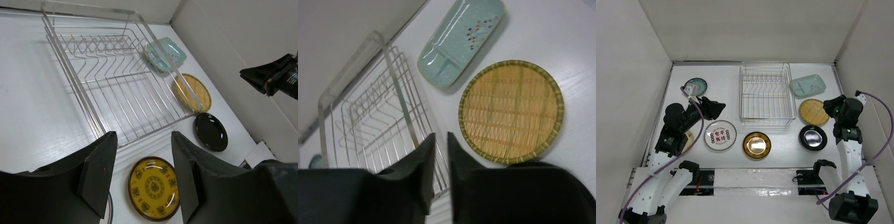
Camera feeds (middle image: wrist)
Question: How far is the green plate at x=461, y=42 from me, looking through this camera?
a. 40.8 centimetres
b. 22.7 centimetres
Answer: a

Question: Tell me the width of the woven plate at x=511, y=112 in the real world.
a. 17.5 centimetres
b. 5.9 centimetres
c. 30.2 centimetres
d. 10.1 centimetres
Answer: a

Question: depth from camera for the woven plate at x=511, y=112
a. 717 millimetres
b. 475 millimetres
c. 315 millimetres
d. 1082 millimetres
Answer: c

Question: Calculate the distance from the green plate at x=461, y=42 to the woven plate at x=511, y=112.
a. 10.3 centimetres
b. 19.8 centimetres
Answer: b

